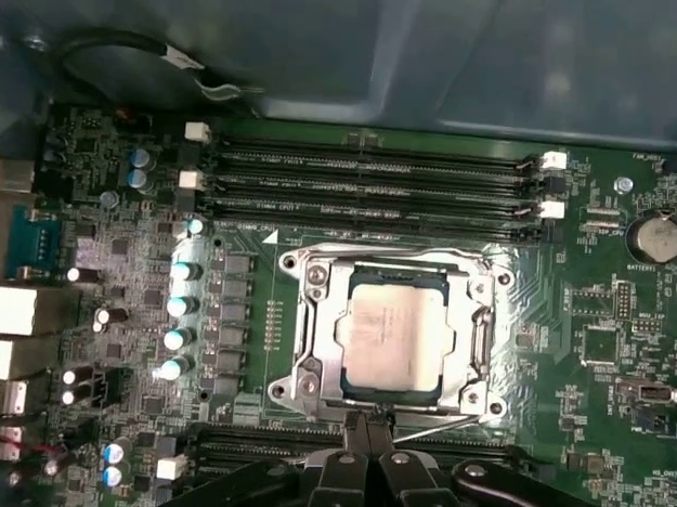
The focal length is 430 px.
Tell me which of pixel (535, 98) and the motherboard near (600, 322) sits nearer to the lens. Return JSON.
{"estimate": "pixel (535, 98)"}
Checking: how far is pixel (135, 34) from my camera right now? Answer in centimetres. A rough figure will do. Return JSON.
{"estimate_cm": 14}
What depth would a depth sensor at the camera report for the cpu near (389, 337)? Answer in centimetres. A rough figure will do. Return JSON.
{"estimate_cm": 18}
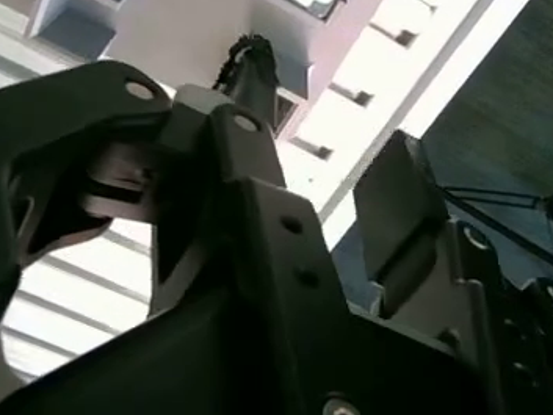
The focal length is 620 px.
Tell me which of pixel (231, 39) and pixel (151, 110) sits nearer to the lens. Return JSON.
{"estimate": "pixel (151, 110)"}
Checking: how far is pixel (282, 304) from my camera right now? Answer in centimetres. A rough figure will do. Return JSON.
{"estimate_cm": 8}
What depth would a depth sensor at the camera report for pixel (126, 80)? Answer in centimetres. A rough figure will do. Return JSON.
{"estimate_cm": 11}
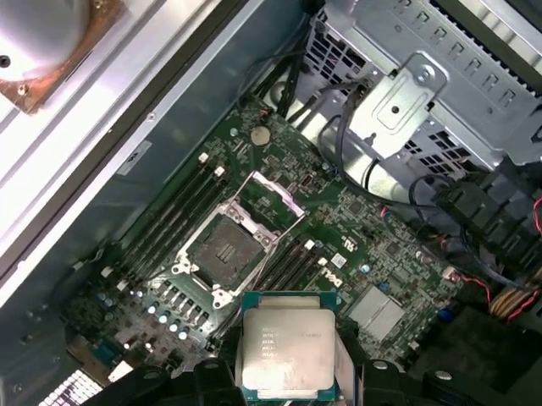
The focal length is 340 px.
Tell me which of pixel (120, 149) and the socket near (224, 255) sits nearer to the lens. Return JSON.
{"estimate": "pixel (120, 149)"}
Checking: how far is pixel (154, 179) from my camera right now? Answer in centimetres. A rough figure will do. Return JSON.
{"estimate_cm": 31}
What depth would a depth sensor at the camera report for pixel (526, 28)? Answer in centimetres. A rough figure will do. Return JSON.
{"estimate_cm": 35}
